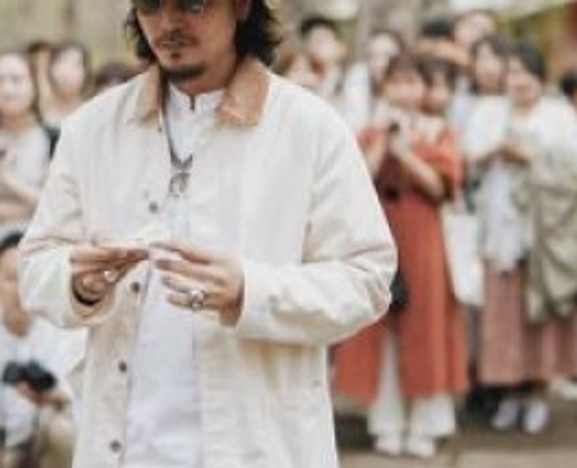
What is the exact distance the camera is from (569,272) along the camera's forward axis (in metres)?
9.63

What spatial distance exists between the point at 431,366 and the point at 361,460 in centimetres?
62

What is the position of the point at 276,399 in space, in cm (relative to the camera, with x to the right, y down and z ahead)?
(-3, 34, 364)

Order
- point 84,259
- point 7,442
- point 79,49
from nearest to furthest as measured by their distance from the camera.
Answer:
point 84,259
point 7,442
point 79,49

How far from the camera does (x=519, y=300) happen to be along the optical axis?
974cm

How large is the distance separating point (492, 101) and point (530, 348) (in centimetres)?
138

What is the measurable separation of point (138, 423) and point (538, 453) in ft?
19.7

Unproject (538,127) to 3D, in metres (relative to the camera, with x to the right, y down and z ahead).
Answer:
(1.35, -0.57, 9.60)

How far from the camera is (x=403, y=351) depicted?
9.22m

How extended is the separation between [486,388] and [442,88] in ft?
6.87

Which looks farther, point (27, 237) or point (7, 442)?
point (7, 442)

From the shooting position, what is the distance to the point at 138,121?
3.76 m

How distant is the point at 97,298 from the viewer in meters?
3.60

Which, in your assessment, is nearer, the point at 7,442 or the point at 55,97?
the point at 7,442

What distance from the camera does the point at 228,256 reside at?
341 cm

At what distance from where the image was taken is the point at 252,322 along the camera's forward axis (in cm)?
344

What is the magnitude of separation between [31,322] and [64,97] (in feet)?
8.08

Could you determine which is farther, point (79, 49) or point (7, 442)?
point (79, 49)

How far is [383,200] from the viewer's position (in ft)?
30.0

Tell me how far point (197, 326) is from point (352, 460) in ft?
18.9

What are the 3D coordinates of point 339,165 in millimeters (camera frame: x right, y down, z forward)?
(108, -145, 3708)

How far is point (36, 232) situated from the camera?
3820 mm

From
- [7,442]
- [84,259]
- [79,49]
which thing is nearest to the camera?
[84,259]
